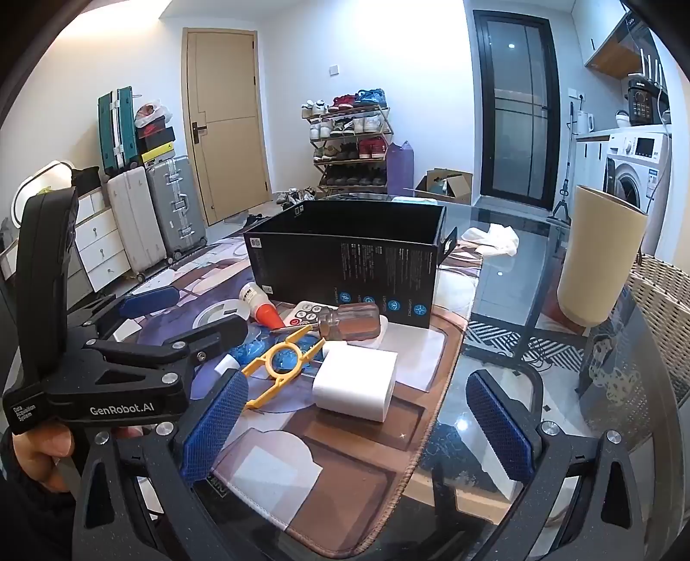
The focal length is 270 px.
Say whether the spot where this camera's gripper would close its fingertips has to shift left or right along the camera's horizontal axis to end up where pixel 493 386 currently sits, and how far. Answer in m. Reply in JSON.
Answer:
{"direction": "right", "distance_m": 0.050}

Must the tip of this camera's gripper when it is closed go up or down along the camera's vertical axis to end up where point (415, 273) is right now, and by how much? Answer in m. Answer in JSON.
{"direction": "up", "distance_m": 0.055}

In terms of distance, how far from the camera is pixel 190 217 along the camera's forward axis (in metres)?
1.59

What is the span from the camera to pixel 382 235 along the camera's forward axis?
30.1cm

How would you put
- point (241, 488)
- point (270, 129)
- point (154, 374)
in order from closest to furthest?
point (154, 374) → point (241, 488) → point (270, 129)

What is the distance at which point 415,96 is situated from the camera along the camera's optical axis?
61.24 inches

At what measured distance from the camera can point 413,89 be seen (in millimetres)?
1526

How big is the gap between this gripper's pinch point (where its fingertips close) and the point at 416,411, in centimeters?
5.3

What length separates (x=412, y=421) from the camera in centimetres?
14.5

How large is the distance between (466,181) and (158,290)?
1941 millimetres

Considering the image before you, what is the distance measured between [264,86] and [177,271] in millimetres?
2935

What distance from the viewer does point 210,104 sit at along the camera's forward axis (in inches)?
67.09

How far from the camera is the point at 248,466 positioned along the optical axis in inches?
4.78

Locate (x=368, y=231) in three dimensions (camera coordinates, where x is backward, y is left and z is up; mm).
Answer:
(-305, -13, 78)

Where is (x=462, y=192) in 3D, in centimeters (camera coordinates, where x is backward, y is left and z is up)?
(-162.2, -72.8, 73.0)

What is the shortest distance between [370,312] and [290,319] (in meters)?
0.08

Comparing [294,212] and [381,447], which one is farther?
[294,212]

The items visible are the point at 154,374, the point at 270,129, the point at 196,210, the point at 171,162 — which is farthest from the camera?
the point at 270,129

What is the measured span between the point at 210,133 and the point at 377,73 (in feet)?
5.27

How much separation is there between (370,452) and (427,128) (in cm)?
214.3

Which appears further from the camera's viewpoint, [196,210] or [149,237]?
[196,210]

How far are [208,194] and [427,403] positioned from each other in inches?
105.13

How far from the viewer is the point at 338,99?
167.7 centimetres

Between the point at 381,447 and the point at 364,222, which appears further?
the point at 364,222

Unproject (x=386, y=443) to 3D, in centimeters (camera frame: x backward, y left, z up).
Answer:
(-13.4, -1.7, -8.3)

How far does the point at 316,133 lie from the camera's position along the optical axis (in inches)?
72.62

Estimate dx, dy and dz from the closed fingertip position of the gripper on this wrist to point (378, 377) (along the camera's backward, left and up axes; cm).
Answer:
(-1.3, -1.1, -0.7)
